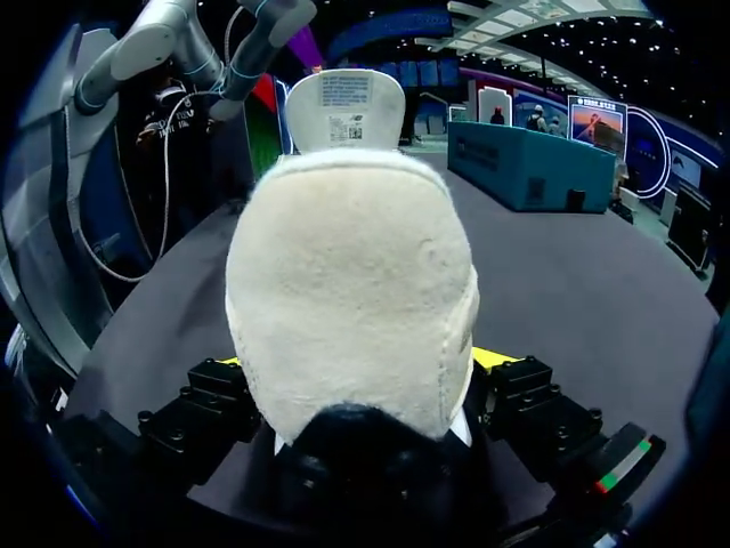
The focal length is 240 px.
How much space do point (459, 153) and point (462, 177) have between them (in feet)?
0.232

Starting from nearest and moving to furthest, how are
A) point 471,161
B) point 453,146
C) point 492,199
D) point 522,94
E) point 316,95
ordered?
point 316,95
point 492,199
point 471,161
point 453,146
point 522,94

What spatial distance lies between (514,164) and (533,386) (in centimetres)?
38.1

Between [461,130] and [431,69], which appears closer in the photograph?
[461,130]

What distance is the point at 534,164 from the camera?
0.298 m

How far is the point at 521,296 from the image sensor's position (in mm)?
185

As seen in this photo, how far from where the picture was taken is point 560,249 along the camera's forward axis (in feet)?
0.799

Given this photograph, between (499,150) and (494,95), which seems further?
(494,95)

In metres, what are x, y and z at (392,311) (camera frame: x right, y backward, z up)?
(0.005, -0.054, -0.011)

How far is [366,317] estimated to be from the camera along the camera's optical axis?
2.11 inches

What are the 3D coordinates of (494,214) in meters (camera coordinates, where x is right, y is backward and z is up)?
(0.197, -0.342, 0.076)

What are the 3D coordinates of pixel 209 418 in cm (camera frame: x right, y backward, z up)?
(-4.5, -4.6, -4.4)

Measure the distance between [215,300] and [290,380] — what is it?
20.8 cm

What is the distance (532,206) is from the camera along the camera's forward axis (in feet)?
1.104

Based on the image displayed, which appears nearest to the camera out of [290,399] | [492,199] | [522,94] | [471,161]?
[290,399]

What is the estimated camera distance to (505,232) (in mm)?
287

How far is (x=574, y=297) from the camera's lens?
0.171 m

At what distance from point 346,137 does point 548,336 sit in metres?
0.201

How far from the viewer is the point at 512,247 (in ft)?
0.837

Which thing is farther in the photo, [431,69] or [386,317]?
[431,69]

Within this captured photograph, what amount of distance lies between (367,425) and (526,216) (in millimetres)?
400

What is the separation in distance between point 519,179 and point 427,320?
0.383 metres

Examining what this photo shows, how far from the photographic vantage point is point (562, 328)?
146mm
